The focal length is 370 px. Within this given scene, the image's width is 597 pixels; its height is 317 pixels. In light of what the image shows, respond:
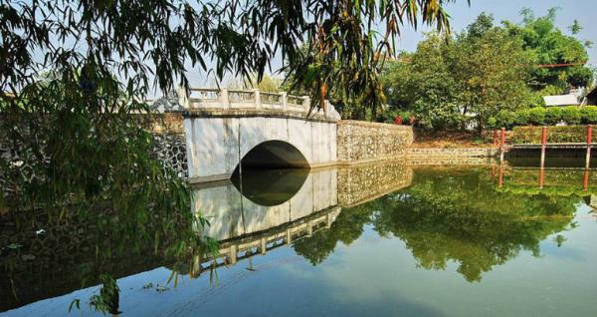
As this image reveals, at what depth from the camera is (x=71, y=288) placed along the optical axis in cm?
394

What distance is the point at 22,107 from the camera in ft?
6.59

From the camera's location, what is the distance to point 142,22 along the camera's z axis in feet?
6.22

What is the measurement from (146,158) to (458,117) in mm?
22396

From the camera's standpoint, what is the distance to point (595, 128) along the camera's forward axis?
17.5 metres

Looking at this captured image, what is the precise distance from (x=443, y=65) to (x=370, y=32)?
22557 mm

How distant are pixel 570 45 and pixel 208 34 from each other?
42444mm

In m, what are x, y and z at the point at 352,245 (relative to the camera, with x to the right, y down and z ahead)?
(0.81, 1.31, 5.51)

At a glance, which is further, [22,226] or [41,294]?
[22,226]

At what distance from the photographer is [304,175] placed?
45.5ft

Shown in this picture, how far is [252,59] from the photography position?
2.00 meters

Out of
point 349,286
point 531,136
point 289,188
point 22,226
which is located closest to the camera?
point 349,286

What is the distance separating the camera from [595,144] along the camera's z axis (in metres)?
16.5

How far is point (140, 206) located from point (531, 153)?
22442 millimetres

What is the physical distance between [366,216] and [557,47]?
36.9 meters

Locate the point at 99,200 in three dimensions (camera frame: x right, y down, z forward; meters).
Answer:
(-1.11, 0.24, 2.05)

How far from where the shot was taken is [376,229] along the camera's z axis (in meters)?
6.42

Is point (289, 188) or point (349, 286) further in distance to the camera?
point (289, 188)

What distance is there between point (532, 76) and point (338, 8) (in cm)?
3622

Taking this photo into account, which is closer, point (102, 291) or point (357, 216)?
point (102, 291)

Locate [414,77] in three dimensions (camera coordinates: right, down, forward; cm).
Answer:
(710, -496, 2250)

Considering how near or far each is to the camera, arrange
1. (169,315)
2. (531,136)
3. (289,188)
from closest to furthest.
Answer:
(169,315), (289,188), (531,136)

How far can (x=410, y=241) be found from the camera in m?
5.61
